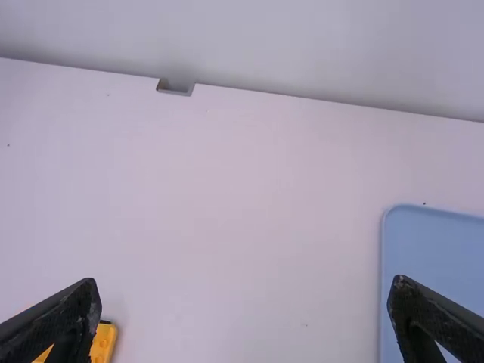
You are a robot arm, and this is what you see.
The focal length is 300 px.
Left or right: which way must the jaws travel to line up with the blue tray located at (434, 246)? right
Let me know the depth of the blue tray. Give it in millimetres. roughly 381 mm
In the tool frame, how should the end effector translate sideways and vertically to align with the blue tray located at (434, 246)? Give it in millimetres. 247 mm right and 165 mm down
